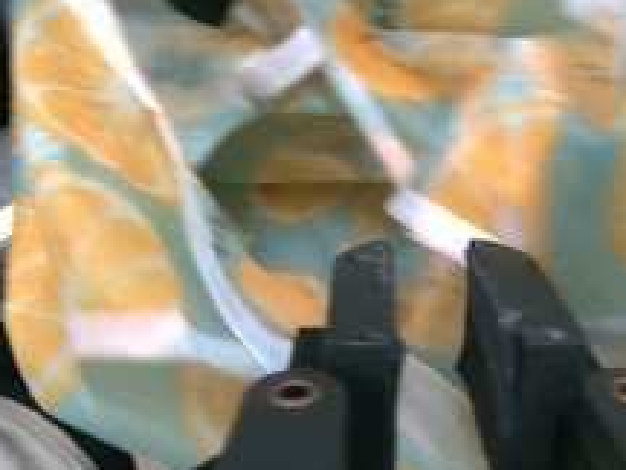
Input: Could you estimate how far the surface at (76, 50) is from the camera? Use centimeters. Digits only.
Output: 17.4
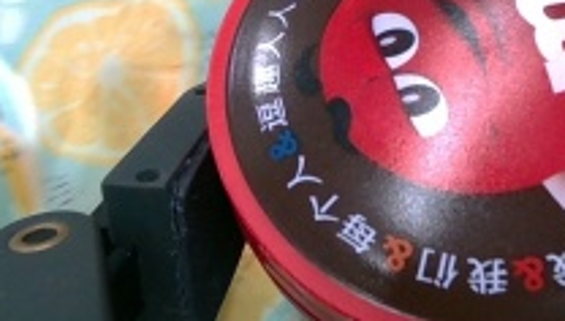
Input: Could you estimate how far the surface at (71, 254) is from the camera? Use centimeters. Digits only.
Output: 7.2
